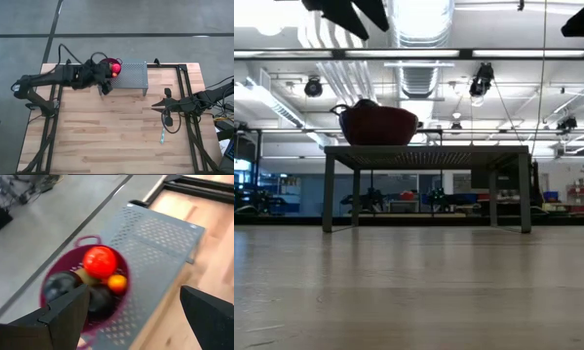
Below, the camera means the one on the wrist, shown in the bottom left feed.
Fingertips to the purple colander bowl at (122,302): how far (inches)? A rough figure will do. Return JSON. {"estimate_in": 5}
